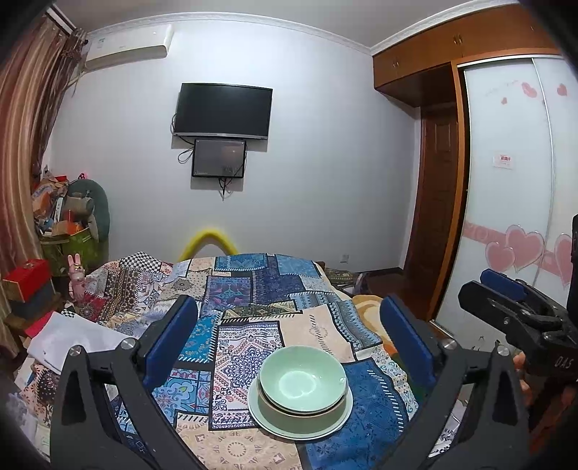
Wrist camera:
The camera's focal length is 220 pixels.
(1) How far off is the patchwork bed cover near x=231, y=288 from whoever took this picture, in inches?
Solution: The distance from the camera to the patchwork bed cover near x=231, y=288 is 33.6 in.
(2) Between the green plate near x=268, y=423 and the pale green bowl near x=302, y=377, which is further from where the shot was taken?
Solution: Checking the pale green bowl near x=302, y=377 against the green plate near x=268, y=423, the farther from the camera turns out to be the pale green bowl.
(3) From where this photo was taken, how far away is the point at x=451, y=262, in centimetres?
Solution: From the viewpoint of this photo, the point at x=451, y=262 is 115.3 cm away.
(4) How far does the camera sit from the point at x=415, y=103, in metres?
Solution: Seen from the camera, the point at x=415, y=103 lies at a depth of 1.823 m.
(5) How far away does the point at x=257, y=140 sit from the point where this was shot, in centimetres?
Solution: The estimated depth of the point at x=257, y=140 from the camera is 156.0 cm.
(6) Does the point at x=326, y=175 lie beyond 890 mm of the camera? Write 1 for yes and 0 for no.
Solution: 1
